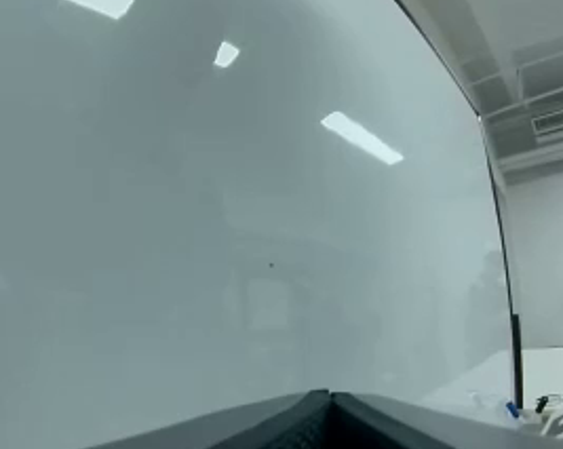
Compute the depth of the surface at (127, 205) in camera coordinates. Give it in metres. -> about 0.150m
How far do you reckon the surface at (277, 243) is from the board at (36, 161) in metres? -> about 0.141m
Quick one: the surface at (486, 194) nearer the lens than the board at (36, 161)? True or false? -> false
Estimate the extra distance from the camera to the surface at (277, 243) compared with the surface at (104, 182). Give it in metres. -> about 0.065m
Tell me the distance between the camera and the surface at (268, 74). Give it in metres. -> about 0.236m
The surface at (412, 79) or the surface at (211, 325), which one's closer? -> the surface at (211, 325)
